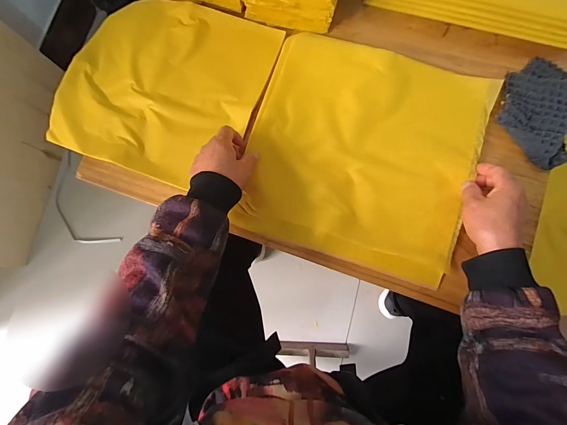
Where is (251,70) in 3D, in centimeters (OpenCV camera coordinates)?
(-5.1, -22.7, 47.5)

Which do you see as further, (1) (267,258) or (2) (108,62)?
(1) (267,258)

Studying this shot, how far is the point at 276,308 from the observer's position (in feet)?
2.803

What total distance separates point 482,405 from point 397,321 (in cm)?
51.4

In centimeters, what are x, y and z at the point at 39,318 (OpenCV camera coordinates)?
(-83.6, 36.5, 102.4)

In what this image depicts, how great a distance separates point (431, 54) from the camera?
47.1 centimetres

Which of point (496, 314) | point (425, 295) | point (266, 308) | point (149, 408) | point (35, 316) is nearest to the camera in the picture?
point (149, 408)

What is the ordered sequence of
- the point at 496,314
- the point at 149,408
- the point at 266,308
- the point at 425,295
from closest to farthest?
the point at 149,408
the point at 496,314
the point at 425,295
the point at 266,308

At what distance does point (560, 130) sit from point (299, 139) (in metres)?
0.365

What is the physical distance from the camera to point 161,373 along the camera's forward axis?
11.01 inches

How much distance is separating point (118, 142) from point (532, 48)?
0.652 metres

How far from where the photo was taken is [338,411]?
0.318 metres

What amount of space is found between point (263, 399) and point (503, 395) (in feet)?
0.788

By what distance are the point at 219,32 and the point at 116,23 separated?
0.185m

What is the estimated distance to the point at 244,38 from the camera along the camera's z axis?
0.481 m

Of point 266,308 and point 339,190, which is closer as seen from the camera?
point 339,190

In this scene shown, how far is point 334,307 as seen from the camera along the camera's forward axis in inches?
33.77

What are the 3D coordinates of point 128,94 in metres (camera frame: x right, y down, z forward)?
(-0.248, -0.189, 0.477)

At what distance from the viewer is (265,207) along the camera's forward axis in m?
0.432

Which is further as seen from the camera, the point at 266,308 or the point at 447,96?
the point at 266,308

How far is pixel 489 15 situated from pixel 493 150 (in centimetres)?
21.1

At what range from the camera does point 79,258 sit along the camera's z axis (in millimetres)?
1006

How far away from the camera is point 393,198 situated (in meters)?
0.422
